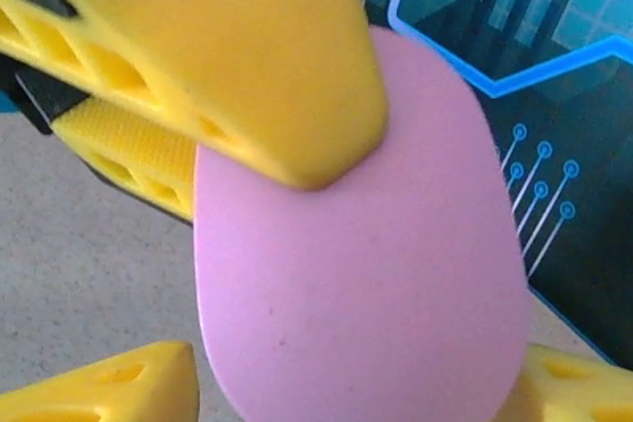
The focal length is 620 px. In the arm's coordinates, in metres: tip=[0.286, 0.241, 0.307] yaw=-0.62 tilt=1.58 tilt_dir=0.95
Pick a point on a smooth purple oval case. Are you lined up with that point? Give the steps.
Smooth purple oval case: pixel (364, 302)
Where the gripper would land if lowered vertically: (341, 373)
Offset right in the picture ~ -0.005 m (as if seen from straight overhead; perspective puts the point's pixel right of the landing spot)
Offset up in the picture ~ -0.013 m (as if seen from straight overhead; perspective puts the point's pixel above the landing spot)
Picture right, in the arm's axes = (cos(yaw), sin(yaw)) = (cos(-0.62), sin(-0.62)) = (0.814, -0.581)
Picture up, in the arm's axes = (-sin(yaw), cos(yaw)) = (0.581, 0.814)
Move = offset right * picture right + offset up * picture up = -0.005 * (0.814, -0.581) + (-0.013) * (0.581, 0.814) = (-0.012, -0.008) m
Goal = tip + move = (0.286, 0.241) + (-0.012, -0.008) = (0.274, 0.233) m
Distance to move = sqrt((-0.012)**2 + (-0.008)**2) = 0.014 m
Lined up (within 0.02 m)? 0.014 < 0.02, so yes
